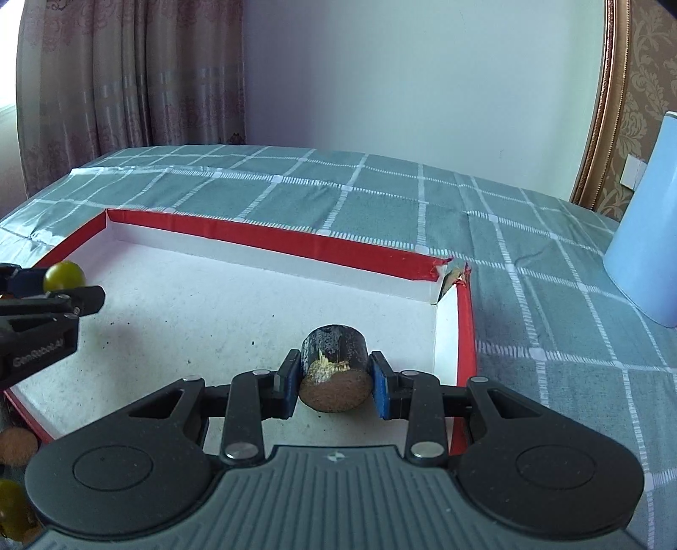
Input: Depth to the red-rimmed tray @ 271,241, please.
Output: 22.7 centimeters.
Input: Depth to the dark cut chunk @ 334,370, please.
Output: 11.8 centimeters.
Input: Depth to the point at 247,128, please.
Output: 118.5 centimeters.
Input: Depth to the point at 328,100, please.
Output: 98.0 centimeters.
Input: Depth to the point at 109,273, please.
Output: 22.3 centimeters.
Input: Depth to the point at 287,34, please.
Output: 88.1 centimeters.
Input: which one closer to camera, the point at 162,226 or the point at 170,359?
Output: The point at 170,359.
